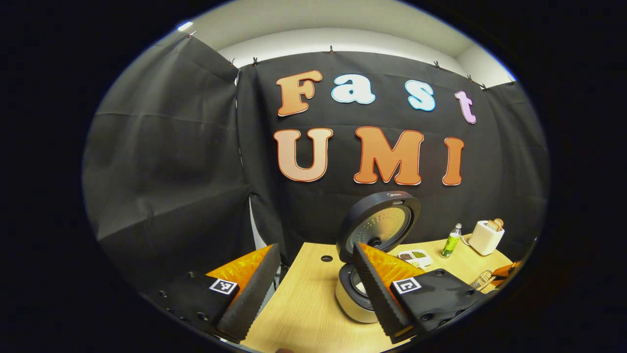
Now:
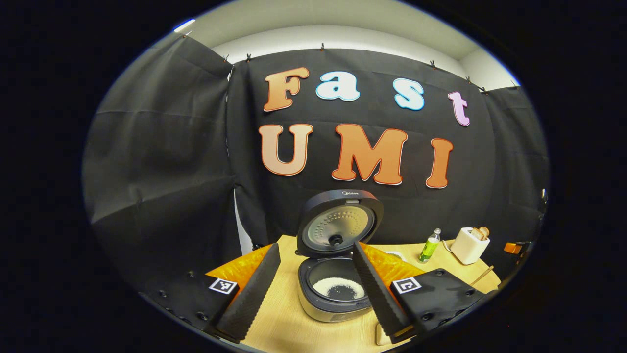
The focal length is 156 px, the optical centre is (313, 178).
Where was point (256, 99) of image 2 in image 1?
[268, 104]
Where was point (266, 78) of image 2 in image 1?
[278, 82]
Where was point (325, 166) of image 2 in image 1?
[347, 170]
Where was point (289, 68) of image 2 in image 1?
[301, 71]
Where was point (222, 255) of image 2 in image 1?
hidden
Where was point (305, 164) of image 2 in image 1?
[326, 169]
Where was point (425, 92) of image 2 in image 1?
[435, 93]
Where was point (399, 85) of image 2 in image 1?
[410, 86]
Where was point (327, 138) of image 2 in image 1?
[347, 141]
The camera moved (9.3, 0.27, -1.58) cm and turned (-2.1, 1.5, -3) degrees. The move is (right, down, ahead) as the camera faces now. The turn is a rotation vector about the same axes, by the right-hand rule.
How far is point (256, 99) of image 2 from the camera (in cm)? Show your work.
Same point in image 1: (268, 104)
Lens distortion: too large to triangulate
Depth by eye ~ 82.6 cm
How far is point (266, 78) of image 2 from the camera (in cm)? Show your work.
Same point in image 1: (278, 82)
Lens distortion: too large to triangulate
Depth by eye ~ 78.3 cm
